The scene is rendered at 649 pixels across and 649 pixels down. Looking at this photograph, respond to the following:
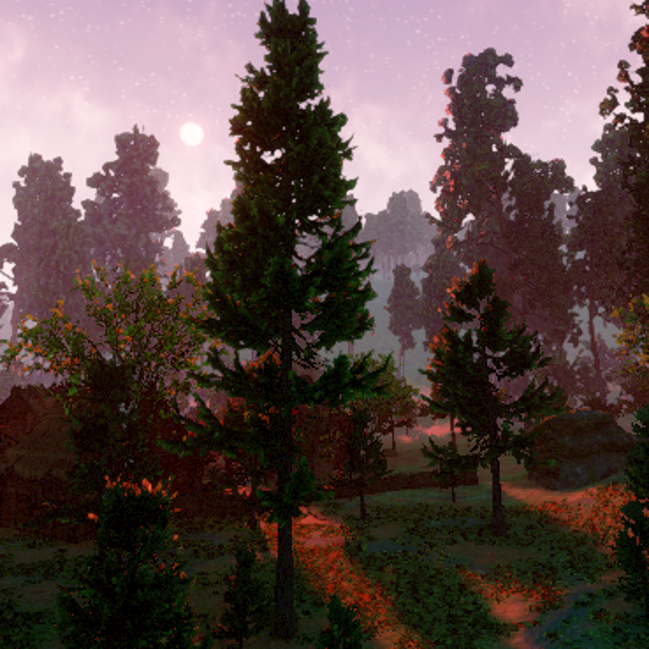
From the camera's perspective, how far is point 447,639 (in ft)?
69.6

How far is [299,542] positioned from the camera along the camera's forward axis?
98.4ft

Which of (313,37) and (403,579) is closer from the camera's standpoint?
(313,37)

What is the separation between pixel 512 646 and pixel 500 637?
2.82 ft

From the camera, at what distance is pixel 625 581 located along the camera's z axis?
22.3 meters

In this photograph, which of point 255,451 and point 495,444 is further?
point 495,444

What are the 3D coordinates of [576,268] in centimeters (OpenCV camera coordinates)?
(3183, -746, 6877)

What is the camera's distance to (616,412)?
56.9 m

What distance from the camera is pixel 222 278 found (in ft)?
71.7

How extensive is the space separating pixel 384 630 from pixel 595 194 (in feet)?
206

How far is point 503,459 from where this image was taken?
5203cm

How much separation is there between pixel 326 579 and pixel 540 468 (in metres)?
20.8

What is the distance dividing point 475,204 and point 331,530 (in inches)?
2263

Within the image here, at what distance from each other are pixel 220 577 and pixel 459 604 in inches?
395

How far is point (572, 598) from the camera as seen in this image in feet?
73.1

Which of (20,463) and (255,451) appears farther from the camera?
(20,463)

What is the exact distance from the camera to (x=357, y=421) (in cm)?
3431

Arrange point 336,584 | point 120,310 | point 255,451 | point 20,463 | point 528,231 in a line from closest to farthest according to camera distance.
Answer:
point 255,451 < point 336,584 < point 120,310 < point 20,463 < point 528,231

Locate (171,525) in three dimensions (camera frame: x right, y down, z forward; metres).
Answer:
(-8.41, 10.87, 33.72)

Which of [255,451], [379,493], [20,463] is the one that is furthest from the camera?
[379,493]

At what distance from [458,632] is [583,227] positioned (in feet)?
191

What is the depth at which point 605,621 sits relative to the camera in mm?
19122

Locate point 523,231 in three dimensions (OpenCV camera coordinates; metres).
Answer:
(27.38, -13.15, 74.55)
